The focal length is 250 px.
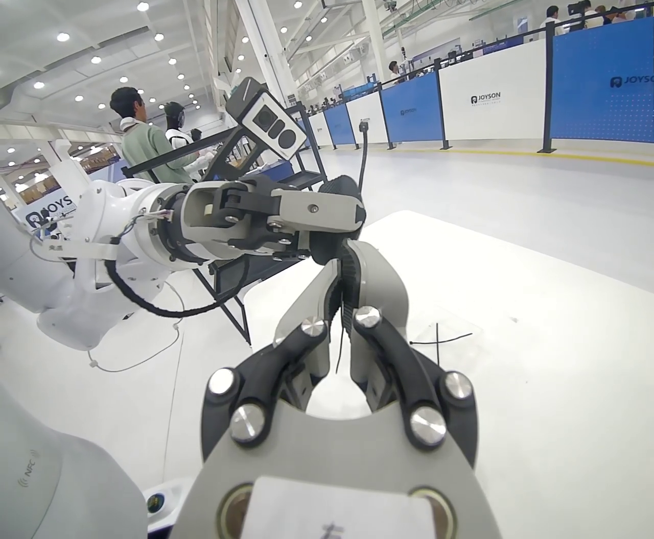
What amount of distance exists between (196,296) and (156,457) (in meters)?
1.468

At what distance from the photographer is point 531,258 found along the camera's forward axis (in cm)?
47.6

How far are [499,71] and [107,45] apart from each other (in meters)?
6.002

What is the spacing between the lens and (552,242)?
141.9 cm

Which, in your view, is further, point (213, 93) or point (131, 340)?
point (213, 93)

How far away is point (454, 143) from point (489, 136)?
2.037ft

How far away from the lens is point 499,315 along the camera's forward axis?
400 mm

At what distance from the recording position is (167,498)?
0.603 metres

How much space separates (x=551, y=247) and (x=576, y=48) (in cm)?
187.0

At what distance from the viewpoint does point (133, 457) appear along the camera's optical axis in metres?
1.167

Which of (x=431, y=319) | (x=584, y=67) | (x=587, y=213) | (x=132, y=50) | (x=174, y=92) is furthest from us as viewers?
(x=174, y=92)

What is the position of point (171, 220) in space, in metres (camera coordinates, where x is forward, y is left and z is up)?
(0.181, 0.127, 0.031)

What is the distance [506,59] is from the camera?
2.260 meters

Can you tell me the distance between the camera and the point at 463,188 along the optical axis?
7.629 ft

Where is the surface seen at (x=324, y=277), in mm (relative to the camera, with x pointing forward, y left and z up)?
(111, 5, -8)

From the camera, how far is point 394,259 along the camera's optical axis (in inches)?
24.37

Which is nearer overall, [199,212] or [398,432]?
[398,432]
